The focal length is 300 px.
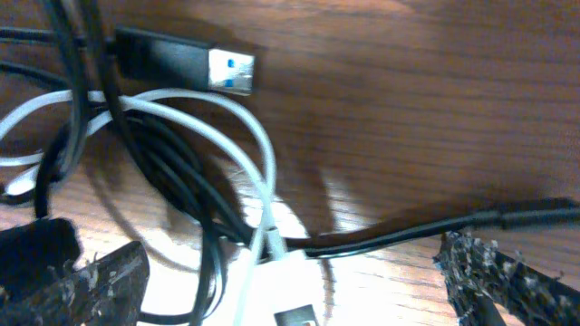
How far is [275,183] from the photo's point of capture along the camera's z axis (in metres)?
0.099

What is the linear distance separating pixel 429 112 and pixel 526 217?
43 millimetres

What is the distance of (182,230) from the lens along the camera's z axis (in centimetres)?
10.9

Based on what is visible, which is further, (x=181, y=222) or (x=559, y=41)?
(x=181, y=222)

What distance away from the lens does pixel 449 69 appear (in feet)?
0.270

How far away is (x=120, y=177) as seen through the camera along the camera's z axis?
107 millimetres

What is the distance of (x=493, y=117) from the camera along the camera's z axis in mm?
84

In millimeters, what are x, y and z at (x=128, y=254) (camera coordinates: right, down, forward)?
(-47, 27, 86)

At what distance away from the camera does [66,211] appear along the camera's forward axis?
0.375 ft

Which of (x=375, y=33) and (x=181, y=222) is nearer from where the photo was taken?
(x=375, y=33)

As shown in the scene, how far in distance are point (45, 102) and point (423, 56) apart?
0.121m

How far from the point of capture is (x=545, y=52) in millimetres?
78

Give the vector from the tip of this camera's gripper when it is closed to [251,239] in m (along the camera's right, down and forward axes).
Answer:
(-0.012, -0.009, 0.004)

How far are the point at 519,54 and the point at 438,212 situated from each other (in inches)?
1.95

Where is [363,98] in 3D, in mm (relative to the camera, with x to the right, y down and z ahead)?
(23, -19, 88)

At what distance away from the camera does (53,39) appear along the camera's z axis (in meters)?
0.097

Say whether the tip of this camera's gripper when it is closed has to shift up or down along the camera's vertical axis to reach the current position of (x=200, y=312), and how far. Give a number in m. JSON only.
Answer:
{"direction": "down", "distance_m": 0.020}

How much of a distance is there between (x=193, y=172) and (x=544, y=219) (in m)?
0.107

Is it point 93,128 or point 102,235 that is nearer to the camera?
point 93,128

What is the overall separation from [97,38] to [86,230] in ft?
0.244

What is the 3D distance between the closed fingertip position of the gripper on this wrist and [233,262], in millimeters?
24

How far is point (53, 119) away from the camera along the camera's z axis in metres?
0.105

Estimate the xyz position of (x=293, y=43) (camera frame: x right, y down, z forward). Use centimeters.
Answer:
(0.2, -3.5, 8.7)

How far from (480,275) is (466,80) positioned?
0.173ft

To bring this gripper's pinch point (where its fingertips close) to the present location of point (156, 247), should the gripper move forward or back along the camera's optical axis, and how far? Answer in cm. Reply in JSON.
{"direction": "forward", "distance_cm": 1.8}
